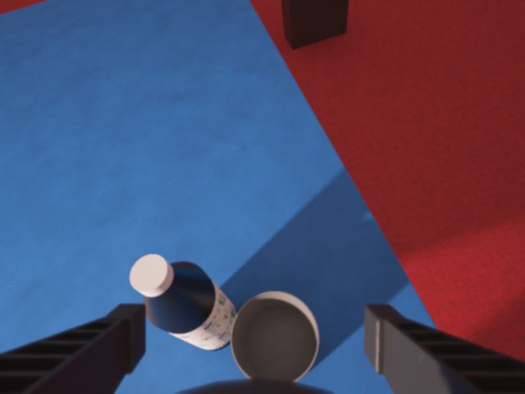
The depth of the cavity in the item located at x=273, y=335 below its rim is 0.064 m.
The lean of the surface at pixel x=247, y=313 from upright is 2°.
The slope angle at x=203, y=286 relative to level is 64°.
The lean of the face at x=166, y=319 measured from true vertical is 26°.
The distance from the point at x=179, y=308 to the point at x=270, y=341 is 0.165 m.
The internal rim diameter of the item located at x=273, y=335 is 0.089 m.
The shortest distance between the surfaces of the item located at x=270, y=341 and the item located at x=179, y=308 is 0.009 m.
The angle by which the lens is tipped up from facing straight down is 33°.
